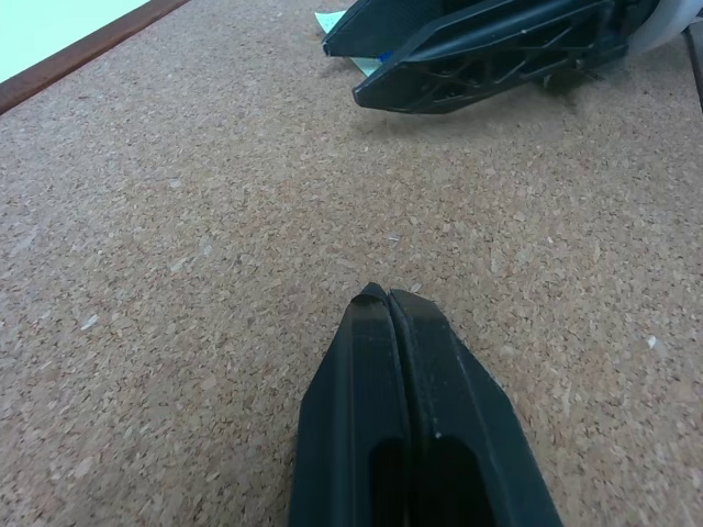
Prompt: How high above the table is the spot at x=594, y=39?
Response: Its height is 27 mm.

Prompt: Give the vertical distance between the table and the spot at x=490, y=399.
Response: It's 23 mm up.

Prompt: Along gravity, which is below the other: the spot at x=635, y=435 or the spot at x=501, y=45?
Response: It's the spot at x=635, y=435.

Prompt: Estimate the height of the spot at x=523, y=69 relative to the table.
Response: Its height is 21 mm.

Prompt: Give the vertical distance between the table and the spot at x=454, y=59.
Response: It's 27 mm up.

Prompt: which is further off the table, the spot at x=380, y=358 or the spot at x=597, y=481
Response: It's the spot at x=380, y=358.

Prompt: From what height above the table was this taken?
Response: It's 89 mm up.

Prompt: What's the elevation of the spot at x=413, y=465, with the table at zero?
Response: Its height is 24 mm.

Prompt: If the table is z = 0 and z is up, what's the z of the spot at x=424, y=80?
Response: Its height is 20 mm.

